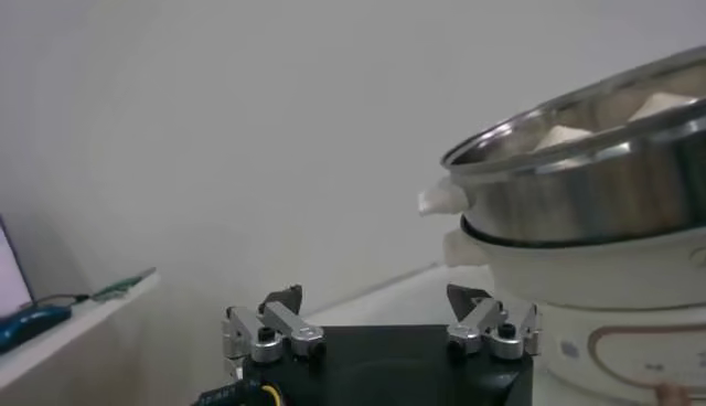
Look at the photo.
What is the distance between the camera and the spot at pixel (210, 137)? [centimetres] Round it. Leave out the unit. 67
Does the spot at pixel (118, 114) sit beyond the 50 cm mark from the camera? yes
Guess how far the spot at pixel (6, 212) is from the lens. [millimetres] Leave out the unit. 724
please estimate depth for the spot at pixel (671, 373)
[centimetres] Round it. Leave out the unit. 25
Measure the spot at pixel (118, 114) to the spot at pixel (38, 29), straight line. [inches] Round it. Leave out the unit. 8
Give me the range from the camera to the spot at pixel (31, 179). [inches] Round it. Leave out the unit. 28
